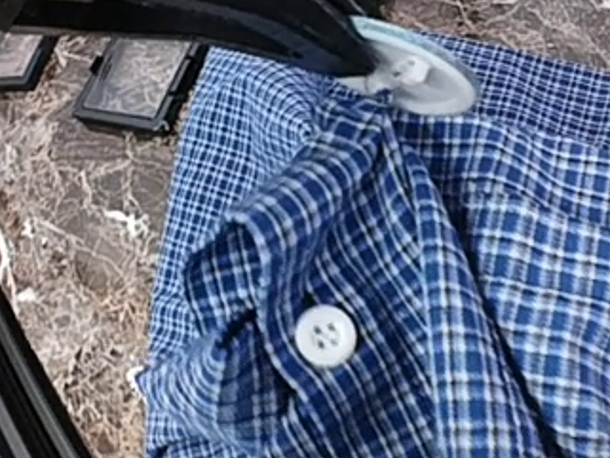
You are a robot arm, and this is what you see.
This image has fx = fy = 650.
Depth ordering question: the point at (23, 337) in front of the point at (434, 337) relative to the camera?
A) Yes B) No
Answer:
B) No
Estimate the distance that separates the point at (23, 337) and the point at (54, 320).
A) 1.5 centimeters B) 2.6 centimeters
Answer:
B) 2.6 centimeters
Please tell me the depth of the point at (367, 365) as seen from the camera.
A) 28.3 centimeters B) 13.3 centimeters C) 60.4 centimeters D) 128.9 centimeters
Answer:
B) 13.3 centimeters
